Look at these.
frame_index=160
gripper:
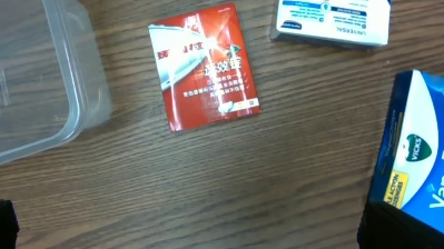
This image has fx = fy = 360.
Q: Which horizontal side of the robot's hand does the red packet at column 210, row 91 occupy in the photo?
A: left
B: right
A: B
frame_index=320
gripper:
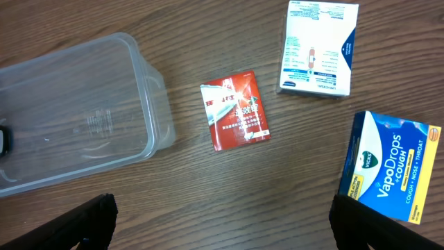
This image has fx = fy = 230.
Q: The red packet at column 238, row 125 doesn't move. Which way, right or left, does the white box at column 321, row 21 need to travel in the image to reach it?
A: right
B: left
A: B
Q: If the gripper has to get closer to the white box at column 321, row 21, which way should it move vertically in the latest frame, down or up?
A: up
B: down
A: A
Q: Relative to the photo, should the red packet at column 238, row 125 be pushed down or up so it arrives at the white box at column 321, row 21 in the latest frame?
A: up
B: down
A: A
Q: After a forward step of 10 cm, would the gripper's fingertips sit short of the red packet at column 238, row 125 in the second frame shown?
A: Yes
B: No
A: A
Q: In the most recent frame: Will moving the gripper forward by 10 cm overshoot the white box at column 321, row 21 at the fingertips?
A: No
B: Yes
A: A
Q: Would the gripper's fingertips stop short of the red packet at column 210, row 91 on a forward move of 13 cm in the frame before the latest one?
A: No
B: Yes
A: B
